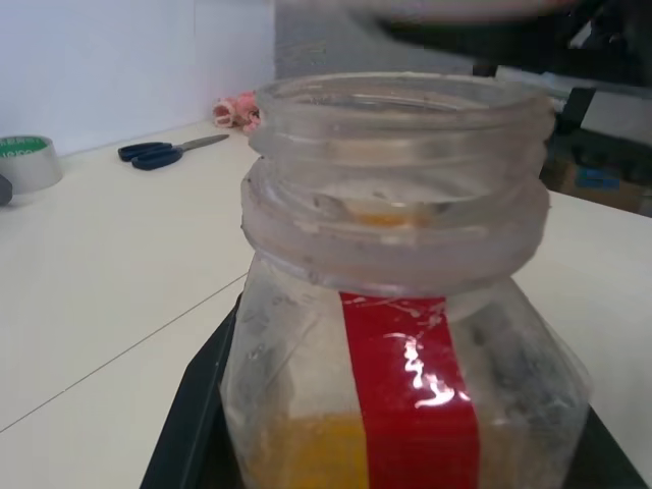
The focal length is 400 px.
Euclidean the spot at (x=70, y=373)–the spot at (x=602, y=428) (cm):
30.8
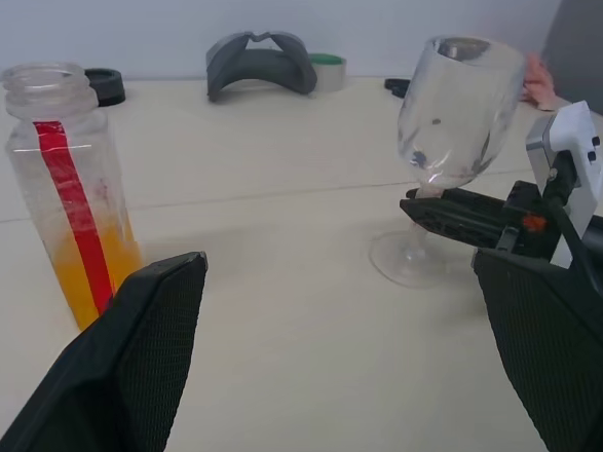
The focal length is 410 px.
Euclidean the spot at (x=586, y=318)–the spot at (x=114, y=247) (cm):
22.8
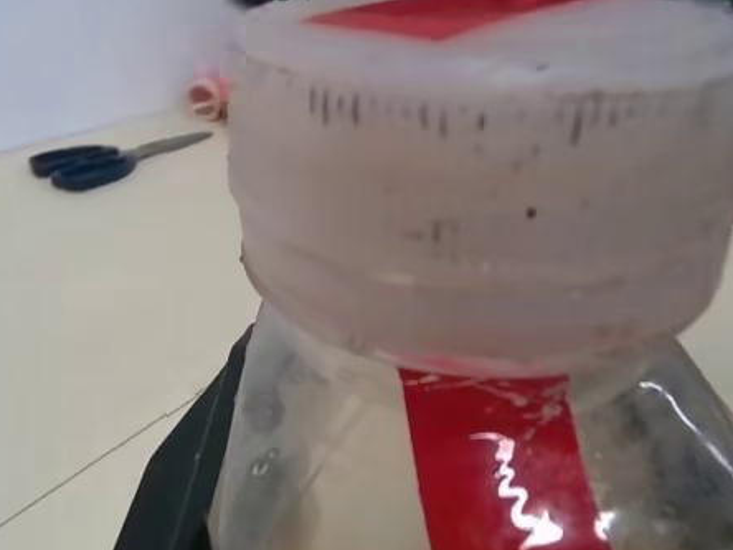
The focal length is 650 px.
Euclidean the spot at (x=30, y=519)–the spot at (x=687, y=365) (cm):
27.6
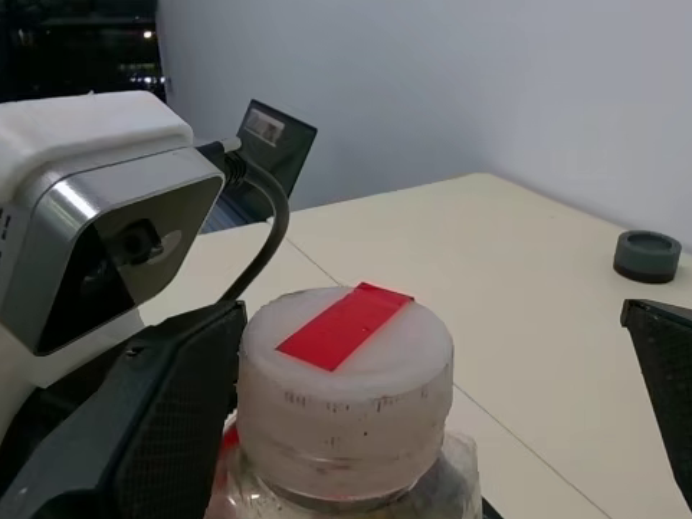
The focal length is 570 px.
Euclidean the spot at (x=299, y=439)–the spot at (x=356, y=335) (cm):
2.1
